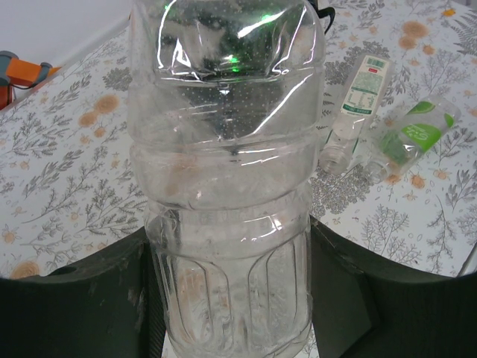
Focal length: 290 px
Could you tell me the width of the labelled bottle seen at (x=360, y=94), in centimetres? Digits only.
4.8
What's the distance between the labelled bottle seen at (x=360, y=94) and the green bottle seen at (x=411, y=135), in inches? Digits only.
3.5
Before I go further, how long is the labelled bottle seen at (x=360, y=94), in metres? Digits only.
0.193
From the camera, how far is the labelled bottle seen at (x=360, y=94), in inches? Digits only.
16.5
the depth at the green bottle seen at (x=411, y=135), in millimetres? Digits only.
389
